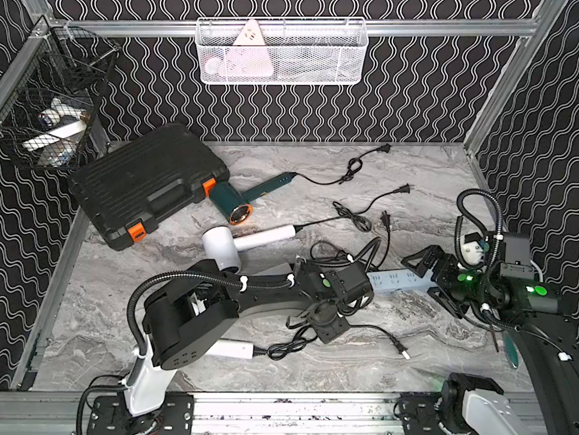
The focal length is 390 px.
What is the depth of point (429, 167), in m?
1.175
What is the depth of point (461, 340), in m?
0.856
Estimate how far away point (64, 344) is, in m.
0.849
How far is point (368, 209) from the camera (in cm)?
105.9
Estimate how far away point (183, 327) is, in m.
0.489
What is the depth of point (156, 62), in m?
1.052
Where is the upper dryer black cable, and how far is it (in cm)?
(358, 218), 103.7 cm
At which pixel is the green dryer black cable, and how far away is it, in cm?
(355, 164), 117.4 cm
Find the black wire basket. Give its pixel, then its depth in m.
(42, 116), 0.854 m
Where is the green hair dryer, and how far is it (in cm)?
(236, 205), 99.3 cm
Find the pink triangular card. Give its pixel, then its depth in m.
(249, 56), 0.874 m
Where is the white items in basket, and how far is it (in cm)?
(64, 126), 77.5 cm
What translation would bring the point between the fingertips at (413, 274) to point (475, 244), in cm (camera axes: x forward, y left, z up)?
-6.5, -9.2, 7.2
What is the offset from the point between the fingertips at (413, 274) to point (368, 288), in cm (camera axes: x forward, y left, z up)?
-8.4, 11.5, -0.6
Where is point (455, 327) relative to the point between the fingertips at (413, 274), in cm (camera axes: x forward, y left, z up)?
7.6, -12.2, -13.5
